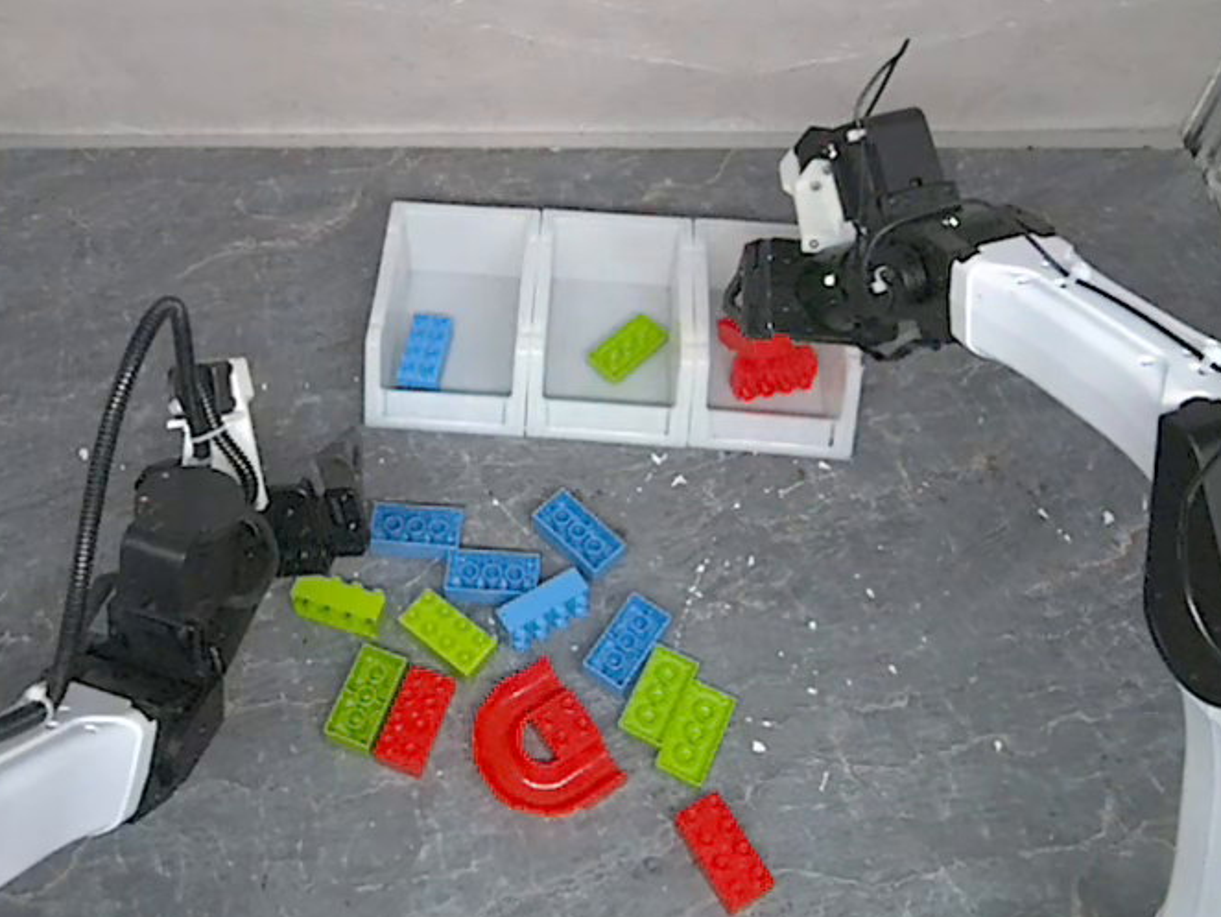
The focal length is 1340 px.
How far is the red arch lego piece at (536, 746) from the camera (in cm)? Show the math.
Real size ≈ 9.9 cm
Edge pixels: (492, 680), (580, 812)
Size in pixels = √((580 − 492)² + (812 − 680)²) = 159 px
Depth = focal length × real size ÷ size in pixels = 1340 × 9.9 ÷ 159 = 83.4 cm
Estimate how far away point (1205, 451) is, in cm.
53.7
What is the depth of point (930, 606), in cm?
95.3
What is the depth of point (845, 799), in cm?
86.2
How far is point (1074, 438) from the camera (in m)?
1.039
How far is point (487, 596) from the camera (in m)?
0.939
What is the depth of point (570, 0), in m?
1.160
